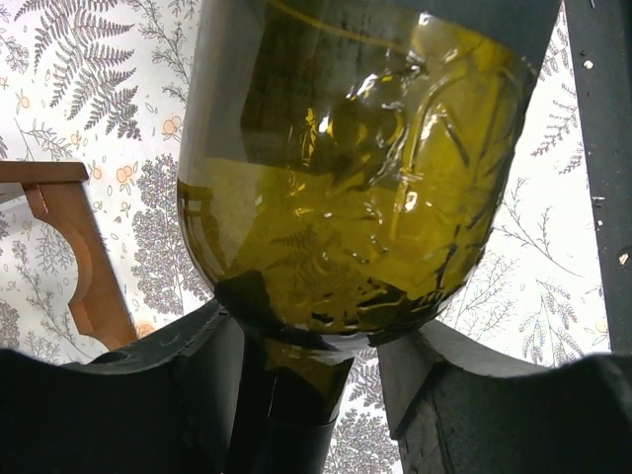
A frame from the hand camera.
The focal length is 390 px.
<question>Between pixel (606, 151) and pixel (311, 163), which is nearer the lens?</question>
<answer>pixel (311, 163)</answer>
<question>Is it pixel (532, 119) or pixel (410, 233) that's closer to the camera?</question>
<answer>pixel (410, 233)</answer>
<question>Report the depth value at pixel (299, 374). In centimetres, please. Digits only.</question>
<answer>9.2</answer>
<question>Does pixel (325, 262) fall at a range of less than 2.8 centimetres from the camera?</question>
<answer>No.</answer>
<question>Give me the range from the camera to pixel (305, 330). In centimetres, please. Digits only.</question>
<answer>7.5</answer>
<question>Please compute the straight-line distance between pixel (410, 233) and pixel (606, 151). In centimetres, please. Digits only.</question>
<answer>24.2</answer>
